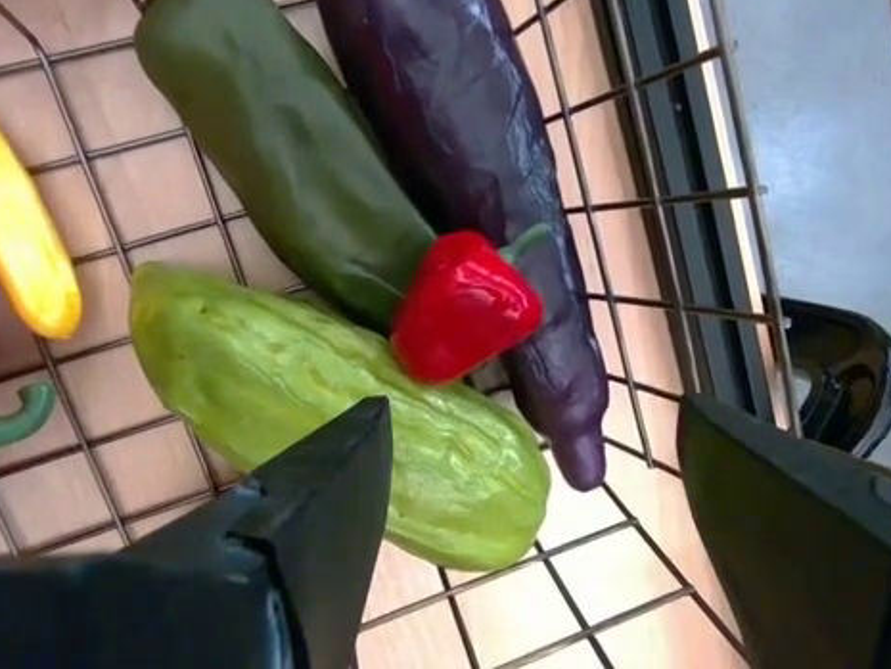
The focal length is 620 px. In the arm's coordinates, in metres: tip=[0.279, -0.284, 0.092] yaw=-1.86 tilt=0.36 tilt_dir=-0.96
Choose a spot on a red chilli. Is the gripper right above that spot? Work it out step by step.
Red chilli: at (460, 307)
Spot straight below the gripper: (464, 383)
Error right in the image ≈ -0.004 m
Error up in the image ≈ 0.021 m
Image right, in the arm's axes = (cos(yaw), sin(yaw)) = (cos(-1.86), sin(-1.86)) = (-0.285, -0.958)
Image up, in the arm's axes = (-sin(yaw), cos(yaw)) = (0.958, -0.285)
Move = error right × image right + error up × image up = -0.004 × (-0.285, -0.958) + 0.021 × (0.958, -0.285) = (0.021, -0.002) m
New position = tip + move = (0.279, -0.284) + (0.021, -0.002) = (0.300, -0.286) m
Length of the move = √(0.021² + (-0.002)²) = 0.021 m
Lined up (within 0.02 m)? 0.021 ≥ 0.02, so no
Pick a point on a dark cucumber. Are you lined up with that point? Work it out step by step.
Dark cucumber: at (273, 150)
Spot straight below the gripper: (464, 383)
Error right in the image ≈ -0.045 m
Error up in the image ≈ 0.057 m
Image right, in the arm's axes = (cos(yaw), sin(yaw)) = (cos(-1.86), sin(-1.86)) = (-0.285, -0.958)
Image up, in the arm's axes = (-sin(yaw), cos(yaw)) = (0.958, -0.285)
Move = error right × image right + error up × image up = -0.045 × (-0.285, -0.958) + 0.057 × (0.958, -0.285) = (0.067, 0.027) m
New position = tip + move = (0.279, -0.284) + (0.067, 0.027) = (0.346, -0.257) m
Length of the move = √(0.067² + 0.027²) = 0.072 m
Lined up (within 0.02 m)? 0.072 ≥ 0.02, so no
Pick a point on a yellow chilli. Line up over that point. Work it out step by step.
Yellow chilli: at (8, 213)
Spot straight below the gripper: (464, 383)
Error right in the image ≈ -0.112 m
Error up in the image ≈ 0.043 m
Image right, in the arm's axes = (cos(yaw), sin(yaw)) = (cos(-1.86), sin(-1.86)) = (-0.285, -0.958)
Image up, in the arm's axes = (-sin(yaw), cos(yaw)) = (0.958, -0.285)
Move = error right × image right + error up × image up = -0.112 × (-0.285, -0.958) + 0.043 × (0.958, -0.285) = (0.073, 0.095) m
New position = tip + move = (0.279, -0.284) + (0.073, 0.095) = (0.352, -0.189) m
Length of the move = √(0.073² + 0.095²) = 0.120 m
Lined up before moving (within 0.02 m)? 0.120 ≥ 0.02, so no
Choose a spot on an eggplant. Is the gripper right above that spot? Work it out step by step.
Eggplant: at (468, 181)
Spot straight below the gripper: (464, 383)
Error right in the image ≈ 0.003 m
Error up in the image ≈ 0.051 m
Image right, in the arm's axes = (cos(yaw), sin(yaw)) = (cos(-1.86), sin(-1.86)) = (-0.285, -0.958)
Image up, in the arm's axes = (-sin(yaw), cos(yaw)) = (0.958, -0.285)
Move = error right × image right + error up × image up = 0.003 × (-0.285, -0.958) + 0.051 × (0.958, -0.285) = (0.048, -0.017) m
New position = tip + move = (0.279, -0.284) + (0.048, -0.017) = (0.327, -0.301) m
Length of the move = √(0.048² + (-0.017)²) = 0.051 m
Lined up (within 0.02 m)? 0.051 ≥ 0.02, so no
